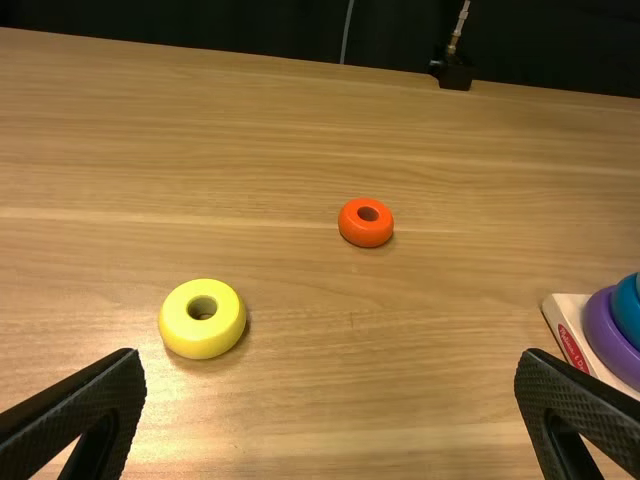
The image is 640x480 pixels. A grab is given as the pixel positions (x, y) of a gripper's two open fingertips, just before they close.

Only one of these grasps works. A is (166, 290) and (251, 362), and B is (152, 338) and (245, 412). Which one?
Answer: A

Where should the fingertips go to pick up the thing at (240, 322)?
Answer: [[140, 337], [263, 315]]

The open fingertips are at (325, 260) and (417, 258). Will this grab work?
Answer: No

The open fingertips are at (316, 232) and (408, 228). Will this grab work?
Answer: Yes

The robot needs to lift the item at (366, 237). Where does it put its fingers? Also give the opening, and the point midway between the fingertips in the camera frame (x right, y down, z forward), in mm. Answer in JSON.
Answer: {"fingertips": [[325, 218], [403, 240]], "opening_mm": 64, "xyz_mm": [32, -7, 311]}

